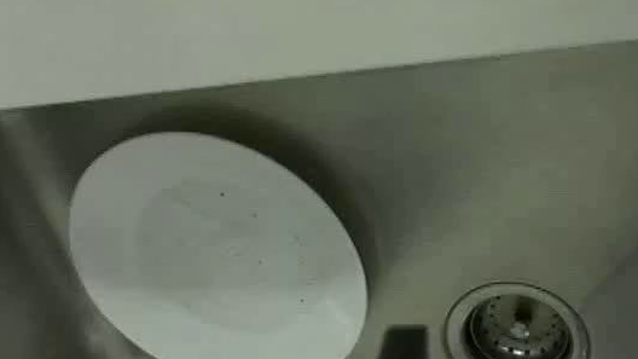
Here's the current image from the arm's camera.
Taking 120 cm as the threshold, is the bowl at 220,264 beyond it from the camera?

no

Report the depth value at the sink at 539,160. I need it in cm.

58.0 cm

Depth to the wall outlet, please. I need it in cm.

no wall outlet in this image

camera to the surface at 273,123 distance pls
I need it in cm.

63.6 cm

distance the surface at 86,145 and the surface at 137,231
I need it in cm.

7.3 cm

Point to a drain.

517,335

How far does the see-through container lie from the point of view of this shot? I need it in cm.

no see-through container in view

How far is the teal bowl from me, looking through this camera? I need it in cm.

not in view

